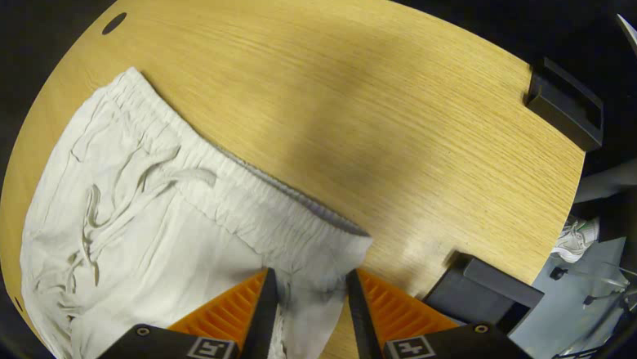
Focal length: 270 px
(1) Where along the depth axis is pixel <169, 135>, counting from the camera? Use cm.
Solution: 18.0 cm.
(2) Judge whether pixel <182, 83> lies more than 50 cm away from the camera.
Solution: No.
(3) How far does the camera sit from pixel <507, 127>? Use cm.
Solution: 16.0 cm.
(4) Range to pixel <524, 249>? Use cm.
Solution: 14.3 cm.
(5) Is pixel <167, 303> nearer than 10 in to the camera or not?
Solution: Yes.
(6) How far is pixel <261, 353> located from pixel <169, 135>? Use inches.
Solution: 7.0 in.
